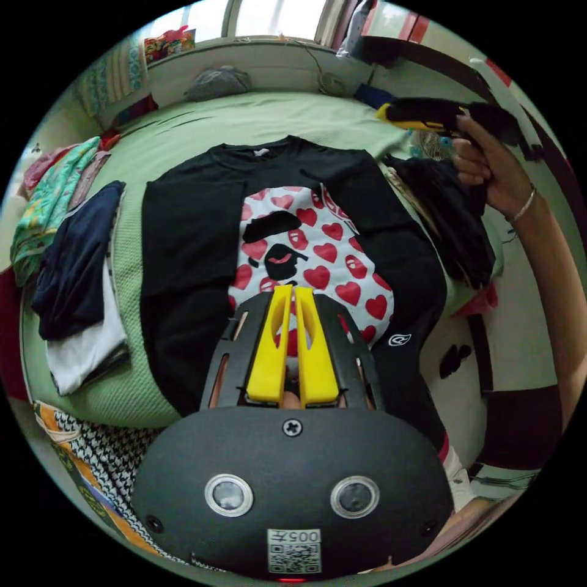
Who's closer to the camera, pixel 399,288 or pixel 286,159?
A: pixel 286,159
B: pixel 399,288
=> B
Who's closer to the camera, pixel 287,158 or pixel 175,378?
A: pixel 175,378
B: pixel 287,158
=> A
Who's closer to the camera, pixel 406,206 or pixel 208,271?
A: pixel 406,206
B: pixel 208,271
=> B
